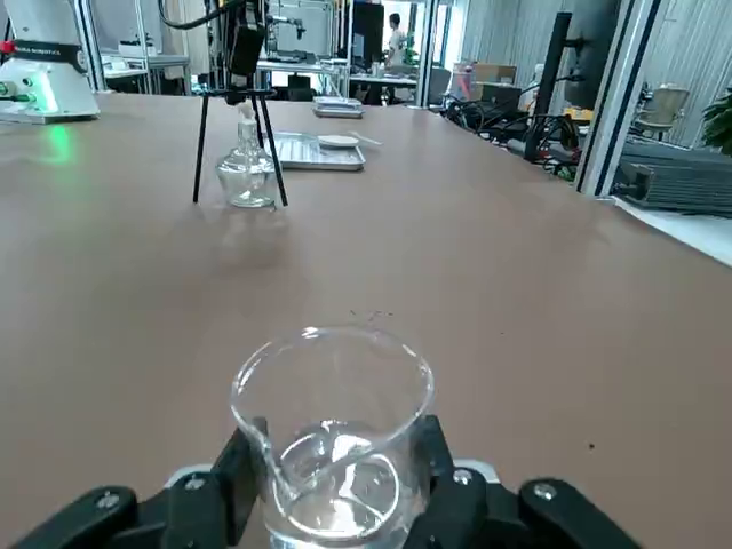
**Camera distance of the lamp @ (246, 173)?**
about 50.2 centimeters

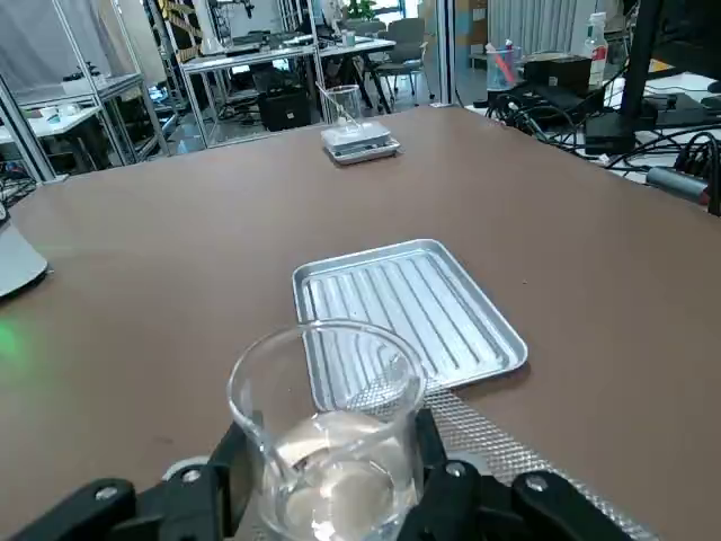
**Camera distance of point (355, 398)?**
about 19.0 centimeters

